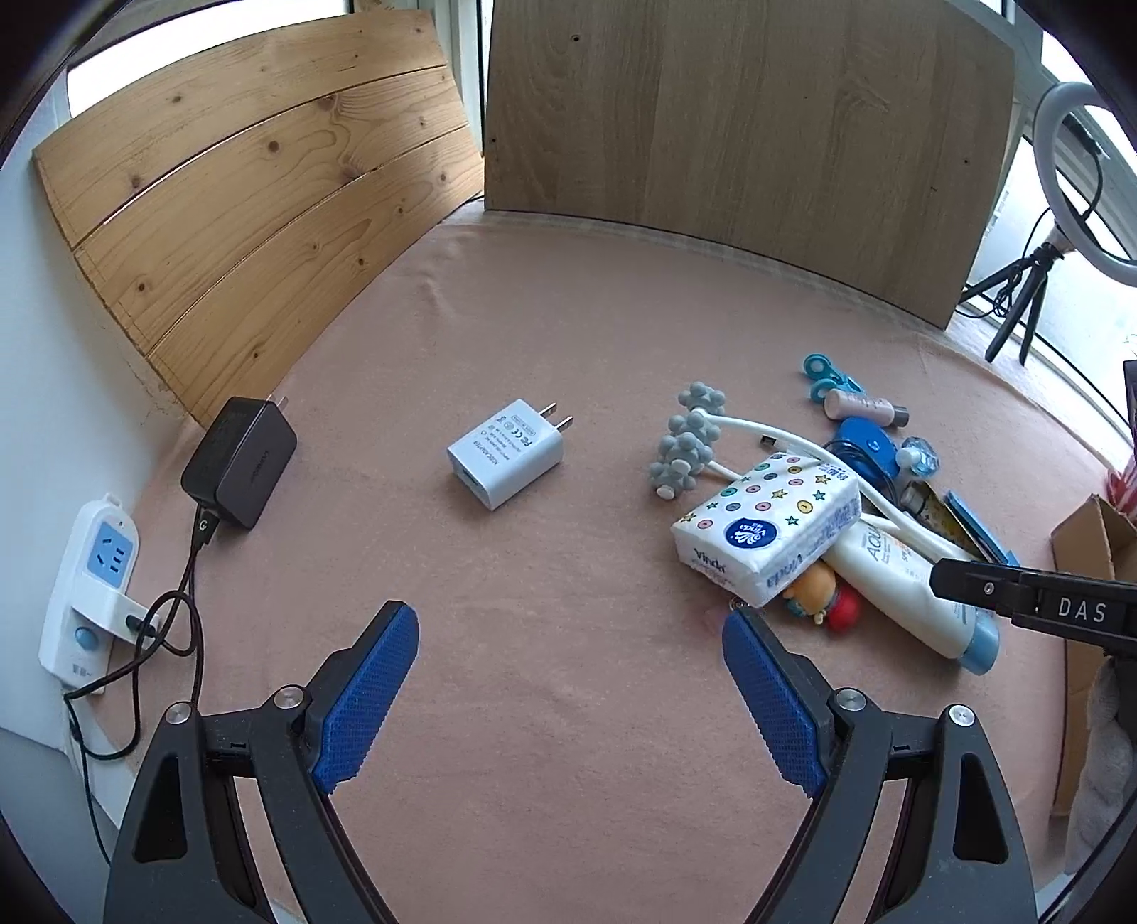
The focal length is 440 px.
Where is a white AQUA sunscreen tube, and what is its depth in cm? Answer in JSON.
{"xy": [890, 576], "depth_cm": 16.2}
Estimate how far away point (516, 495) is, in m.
0.214
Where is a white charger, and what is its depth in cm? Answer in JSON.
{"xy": [515, 447], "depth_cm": 20.2}
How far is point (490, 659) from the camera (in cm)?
17.1
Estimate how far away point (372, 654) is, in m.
0.082
